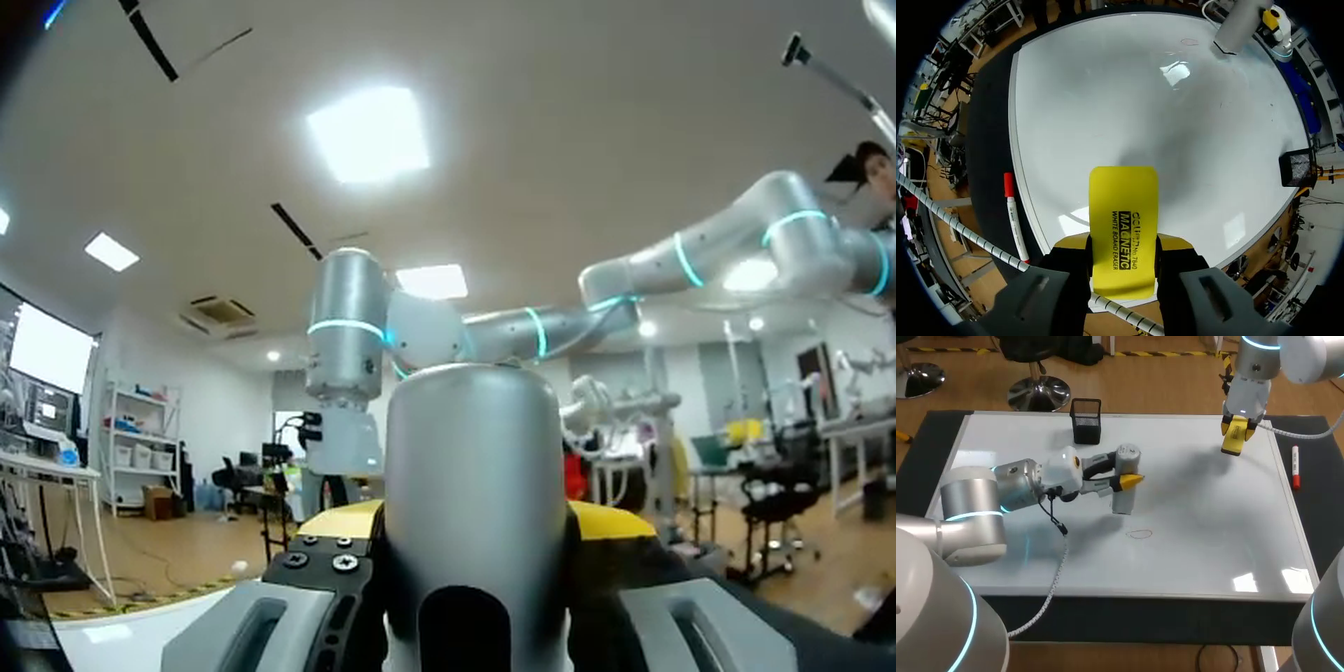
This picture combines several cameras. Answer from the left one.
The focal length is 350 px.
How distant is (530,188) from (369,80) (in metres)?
1.296

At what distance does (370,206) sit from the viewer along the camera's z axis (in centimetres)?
238.4

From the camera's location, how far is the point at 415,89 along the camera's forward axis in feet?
4.968

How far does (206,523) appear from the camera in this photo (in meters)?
3.034

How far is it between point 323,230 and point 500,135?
1.530 meters

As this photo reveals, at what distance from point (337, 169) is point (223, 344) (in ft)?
12.766

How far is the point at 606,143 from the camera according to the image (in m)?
1.769

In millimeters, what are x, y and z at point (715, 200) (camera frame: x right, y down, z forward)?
(2040, -1110, 1997)

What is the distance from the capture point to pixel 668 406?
162.1 cm

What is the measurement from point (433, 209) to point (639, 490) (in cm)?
401.6

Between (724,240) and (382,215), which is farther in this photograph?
(382,215)

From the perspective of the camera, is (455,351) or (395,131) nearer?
(455,351)

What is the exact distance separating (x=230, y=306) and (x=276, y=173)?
2.274m

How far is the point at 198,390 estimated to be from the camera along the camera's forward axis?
419.6cm

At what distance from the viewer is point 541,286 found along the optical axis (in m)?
3.504

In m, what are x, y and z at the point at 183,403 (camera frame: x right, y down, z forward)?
(-3.812, 0.888, 3.903)

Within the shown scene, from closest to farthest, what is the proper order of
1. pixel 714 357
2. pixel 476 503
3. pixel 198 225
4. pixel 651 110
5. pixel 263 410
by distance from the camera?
pixel 476 503, pixel 651 110, pixel 198 225, pixel 714 357, pixel 263 410

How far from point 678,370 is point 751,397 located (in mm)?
1211

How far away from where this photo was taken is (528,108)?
5.272 feet

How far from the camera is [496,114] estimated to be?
5.492 feet

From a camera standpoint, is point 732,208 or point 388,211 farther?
point 388,211

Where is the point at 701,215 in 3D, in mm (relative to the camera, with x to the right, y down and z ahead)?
(2036, -1026, 2216)

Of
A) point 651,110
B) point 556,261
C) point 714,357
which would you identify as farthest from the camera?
point 714,357
